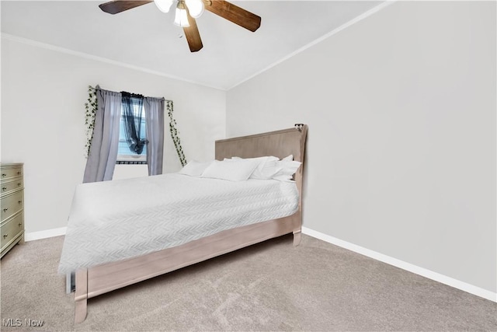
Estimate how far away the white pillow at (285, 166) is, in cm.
238.9
